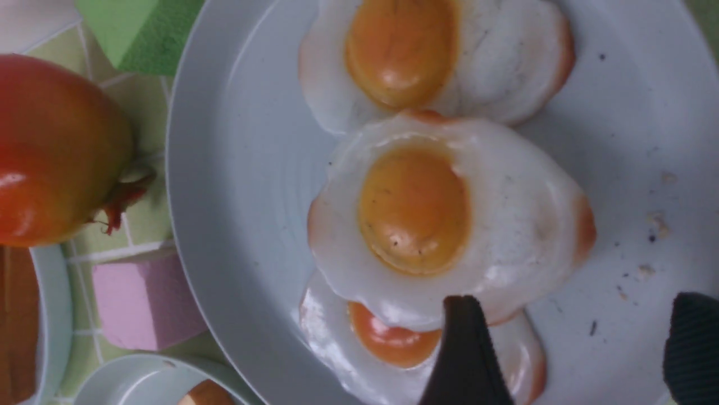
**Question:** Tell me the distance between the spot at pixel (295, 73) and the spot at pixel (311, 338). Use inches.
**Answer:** They're about 4.1 inches apart.

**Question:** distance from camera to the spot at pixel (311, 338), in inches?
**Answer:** 8.1 inches.

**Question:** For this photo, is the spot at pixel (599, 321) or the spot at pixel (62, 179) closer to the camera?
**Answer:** The spot at pixel (599, 321) sits closer.

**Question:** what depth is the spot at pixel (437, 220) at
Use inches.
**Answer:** Depth: 6.0 inches.

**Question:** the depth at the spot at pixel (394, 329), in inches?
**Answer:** That's 7.2 inches.

